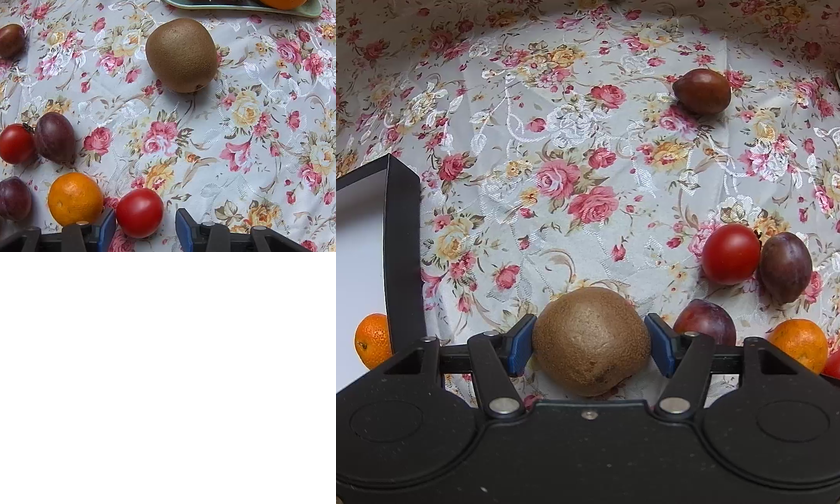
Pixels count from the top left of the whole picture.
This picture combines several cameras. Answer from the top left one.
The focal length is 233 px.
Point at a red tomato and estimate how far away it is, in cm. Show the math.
Position in the image: (139, 212)
Edge pixels: (120, 226), (161, 200)
Size in pixels = sqrt((161 - 120)^2 + (226 - 200)^2) = 49 px
Actual size: about 3.0 cm
Depth = focal length * actual size / size in pixels = 233 * 3.0 / 49 = 14.3 cm
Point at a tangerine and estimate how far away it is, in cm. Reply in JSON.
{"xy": [76, 198], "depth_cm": 14.3}
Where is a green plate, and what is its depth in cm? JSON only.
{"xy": [235, 6], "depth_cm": 16.7}
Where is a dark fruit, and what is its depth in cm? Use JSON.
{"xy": [8, 40], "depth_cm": 17.6}
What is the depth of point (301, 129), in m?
0.162
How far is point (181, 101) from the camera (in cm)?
17.5
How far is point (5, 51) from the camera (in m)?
0.182
